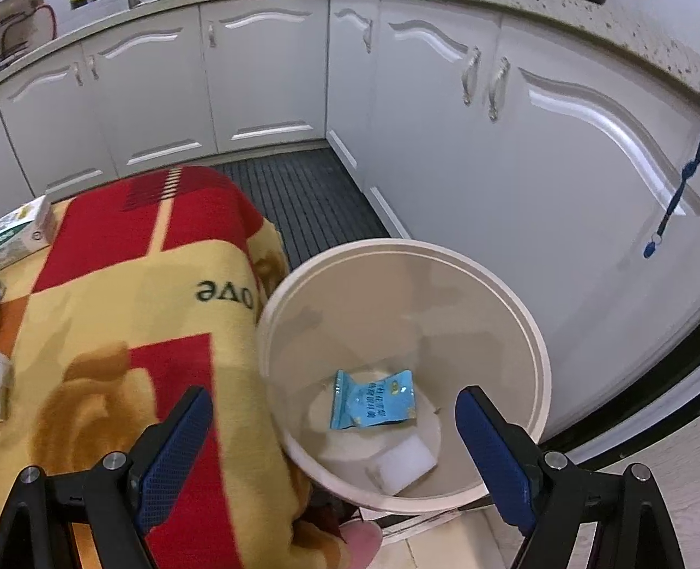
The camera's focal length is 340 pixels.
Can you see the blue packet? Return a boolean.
true
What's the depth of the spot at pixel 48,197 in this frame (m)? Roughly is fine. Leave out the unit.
1.01
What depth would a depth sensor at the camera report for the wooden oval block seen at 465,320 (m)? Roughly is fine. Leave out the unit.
not in view
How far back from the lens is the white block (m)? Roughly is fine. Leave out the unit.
0.40
